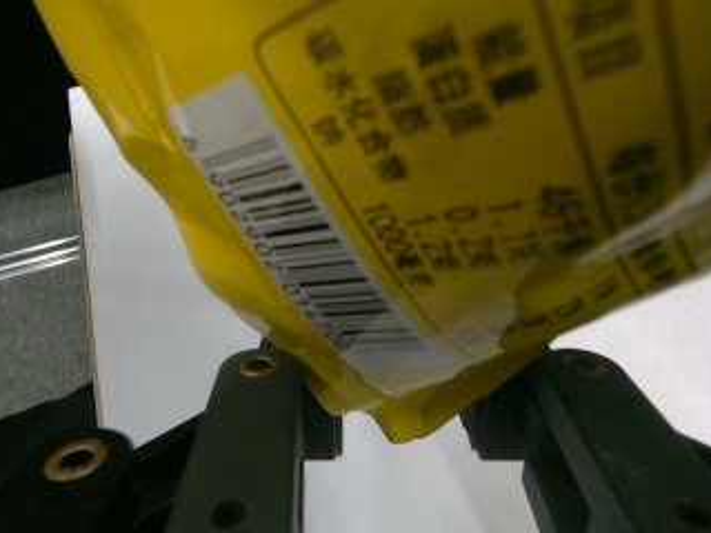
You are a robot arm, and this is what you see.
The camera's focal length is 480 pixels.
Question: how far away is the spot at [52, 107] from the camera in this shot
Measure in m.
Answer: ~0.950m.

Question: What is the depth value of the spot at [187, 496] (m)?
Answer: ~0.050m.

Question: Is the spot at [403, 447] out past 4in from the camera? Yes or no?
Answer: Yes.

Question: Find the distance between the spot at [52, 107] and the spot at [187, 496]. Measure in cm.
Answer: ~112.5cm.

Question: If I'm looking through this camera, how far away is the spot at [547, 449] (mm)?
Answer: ~71mm.

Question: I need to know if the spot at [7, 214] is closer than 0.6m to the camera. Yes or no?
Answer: No.

